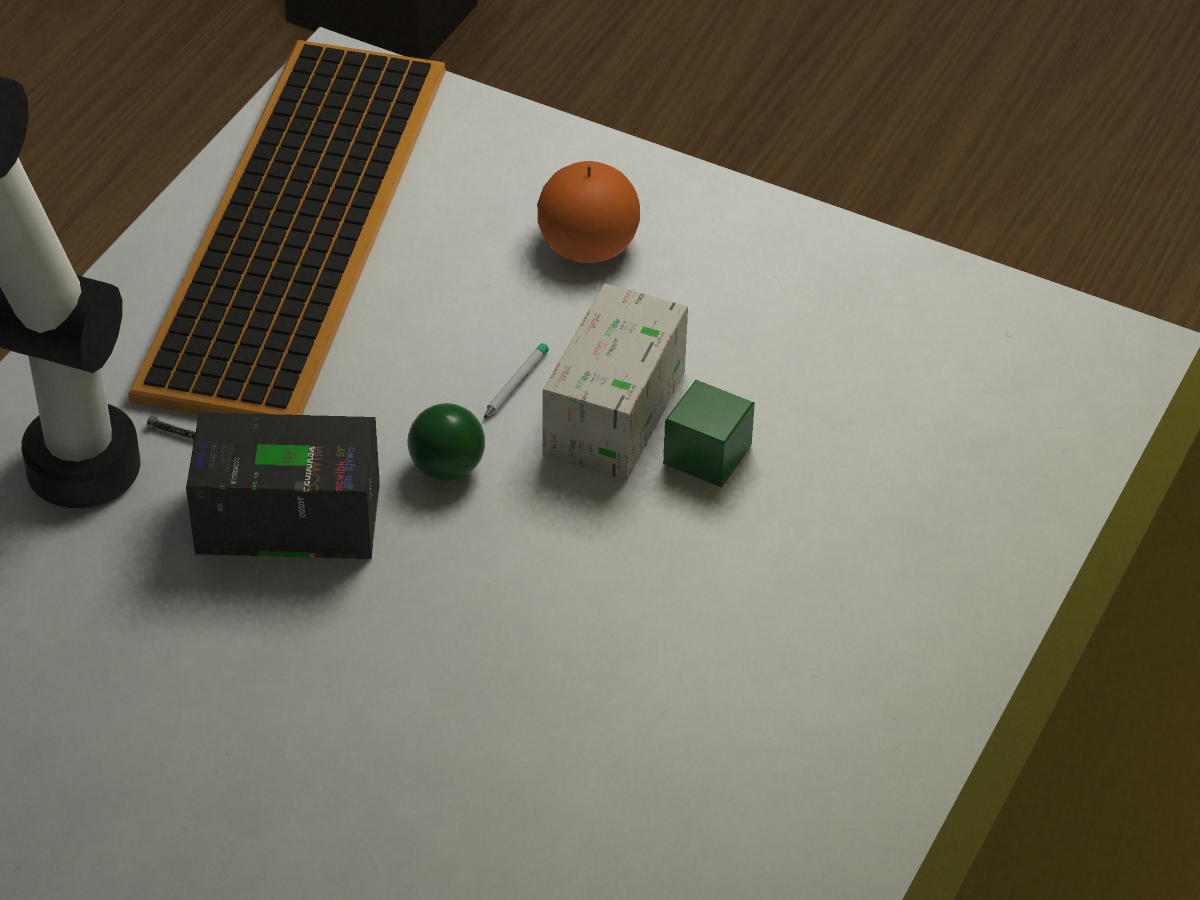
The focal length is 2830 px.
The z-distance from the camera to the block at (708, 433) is 2.05 metres.
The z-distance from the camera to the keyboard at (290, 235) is 2.24 metres.
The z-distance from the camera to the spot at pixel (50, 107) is 3.72 metres.
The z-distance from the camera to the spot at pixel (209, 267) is 2.21 metres.
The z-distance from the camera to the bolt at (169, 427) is 2.10 metres.
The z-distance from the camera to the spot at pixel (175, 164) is 3.65 metres.
